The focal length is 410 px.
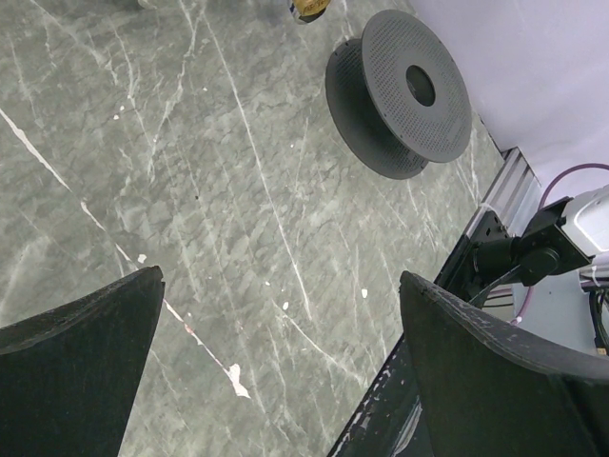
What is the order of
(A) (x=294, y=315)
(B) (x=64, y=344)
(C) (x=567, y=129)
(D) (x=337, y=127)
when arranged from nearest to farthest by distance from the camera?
(B) (x=64, y=344)
(A) (x=294, y=315)
(D) (x=337, y=127)
(C) (x=567, y=129)

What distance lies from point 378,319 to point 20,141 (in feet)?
1.242

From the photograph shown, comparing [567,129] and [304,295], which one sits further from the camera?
[567,129]

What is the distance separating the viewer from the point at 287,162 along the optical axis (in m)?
0.440

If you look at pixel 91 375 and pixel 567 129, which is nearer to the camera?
pixel 91 375

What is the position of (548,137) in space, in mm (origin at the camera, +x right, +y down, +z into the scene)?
(427, -159, 722)

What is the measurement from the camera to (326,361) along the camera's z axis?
41.4cm

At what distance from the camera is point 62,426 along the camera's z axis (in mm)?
85

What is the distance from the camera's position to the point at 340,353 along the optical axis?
0.426 metres

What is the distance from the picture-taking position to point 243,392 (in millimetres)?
356

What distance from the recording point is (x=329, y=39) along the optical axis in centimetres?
52.5

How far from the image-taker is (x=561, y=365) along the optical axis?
69mm

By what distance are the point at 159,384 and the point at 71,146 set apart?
0.199 meters

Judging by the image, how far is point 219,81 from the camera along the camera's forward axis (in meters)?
0.412

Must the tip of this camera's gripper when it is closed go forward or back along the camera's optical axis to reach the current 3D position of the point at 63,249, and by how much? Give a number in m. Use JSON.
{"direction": "forward", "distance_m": 0.150}

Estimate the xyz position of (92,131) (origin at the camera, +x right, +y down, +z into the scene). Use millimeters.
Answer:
(-173, -79, 330)

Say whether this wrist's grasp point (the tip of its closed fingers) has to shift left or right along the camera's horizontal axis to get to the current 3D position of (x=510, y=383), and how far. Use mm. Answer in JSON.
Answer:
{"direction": "right", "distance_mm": 46}

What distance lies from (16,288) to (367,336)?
33.0 cm

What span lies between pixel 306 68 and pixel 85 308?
1.463ft

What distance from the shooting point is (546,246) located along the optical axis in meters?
0.488

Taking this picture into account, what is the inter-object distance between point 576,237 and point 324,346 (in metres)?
0.307

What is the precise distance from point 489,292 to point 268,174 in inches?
14.52

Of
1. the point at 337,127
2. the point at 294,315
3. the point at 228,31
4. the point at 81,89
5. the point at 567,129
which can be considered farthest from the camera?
the point at 567,129

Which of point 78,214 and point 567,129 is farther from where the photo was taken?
point 567,129

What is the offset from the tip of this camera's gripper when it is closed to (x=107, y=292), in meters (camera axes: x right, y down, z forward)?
(-0.046, -0.001, -0.037)

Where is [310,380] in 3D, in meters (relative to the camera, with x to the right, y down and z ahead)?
(0.006, 0.148, 0.399)

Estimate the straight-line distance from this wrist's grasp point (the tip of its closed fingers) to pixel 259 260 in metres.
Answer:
0.248
